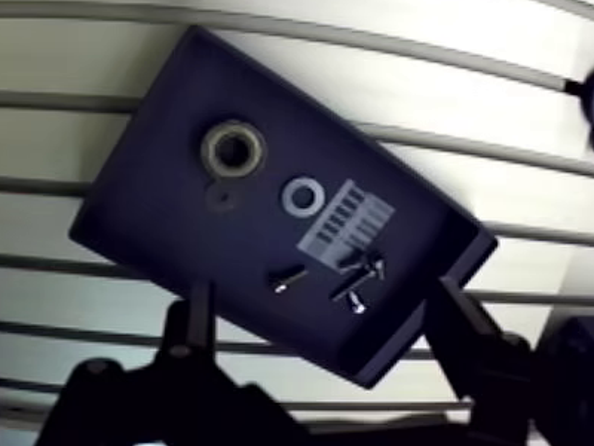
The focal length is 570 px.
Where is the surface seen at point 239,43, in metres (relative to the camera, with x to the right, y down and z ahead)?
(-0.028, -0.092, 0.283)

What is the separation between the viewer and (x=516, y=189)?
1.132 feet

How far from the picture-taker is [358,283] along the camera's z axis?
1.113 feet

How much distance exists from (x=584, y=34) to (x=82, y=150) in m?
0.306

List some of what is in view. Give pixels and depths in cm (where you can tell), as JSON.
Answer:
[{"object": "ring-shaped metal bearing", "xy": [233, 149]}, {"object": "dark shallow tray", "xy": [190, 133], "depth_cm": 29.2}, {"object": "small washer", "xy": [306, 194], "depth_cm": 31.5}]

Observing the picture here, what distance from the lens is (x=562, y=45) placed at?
1.011 ft

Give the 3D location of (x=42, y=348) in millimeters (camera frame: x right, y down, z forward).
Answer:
(-165, 82, 340)

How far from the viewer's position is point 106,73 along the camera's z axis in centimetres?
27.6

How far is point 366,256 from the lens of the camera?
1.105 feet

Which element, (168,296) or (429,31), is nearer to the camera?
(429,31)

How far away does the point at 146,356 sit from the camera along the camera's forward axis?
355 mm

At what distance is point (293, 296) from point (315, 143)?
0.094 meters

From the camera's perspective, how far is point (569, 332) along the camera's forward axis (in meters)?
0.396

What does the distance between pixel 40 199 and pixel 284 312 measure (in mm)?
159

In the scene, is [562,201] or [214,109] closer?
[214,109]

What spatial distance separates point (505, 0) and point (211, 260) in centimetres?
22.7

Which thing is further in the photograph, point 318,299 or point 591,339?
point 591,339

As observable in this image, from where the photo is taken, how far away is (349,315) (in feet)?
1.159
